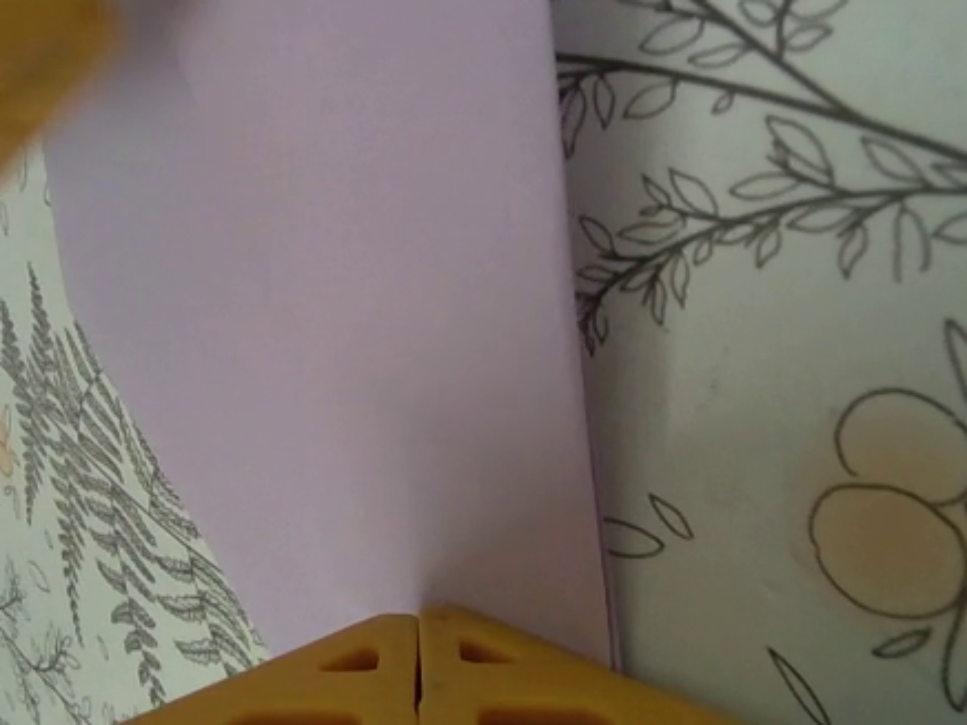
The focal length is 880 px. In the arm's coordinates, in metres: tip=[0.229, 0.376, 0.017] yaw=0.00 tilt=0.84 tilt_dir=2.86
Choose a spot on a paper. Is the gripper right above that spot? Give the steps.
Paper: pixel (347, 251)
Where the gripper would land: (440, 644)
Gap right in the picture ≈ -0.012 m
Gap up in the picture ≈ 0.043 m
Picture right, in the arm's axes = (cos(yaw), sin(yaw)) = (cos(0.00), sin(0.00)) = (1.000, 0.000)
Picture up, in the arm's axes = (-sin(yaw), cos(yaw)) = (0.000, 1.000)
Move = gap right × picture right + gap up × picture up = -0.012 × (1.000, 0.000) + 0.043 × (0.000, 1.000) = (-0.012, 0.043) m
Goal = tip + move = (0.229, 0.376) + (-0.012, 0.043) = (0.217, 0.419) m
Length of the move = √((-0.012)² + 0.043²) = 0.045 m
Lined up (within 0.02 m)? 0.045 ≥ 0.02, so no
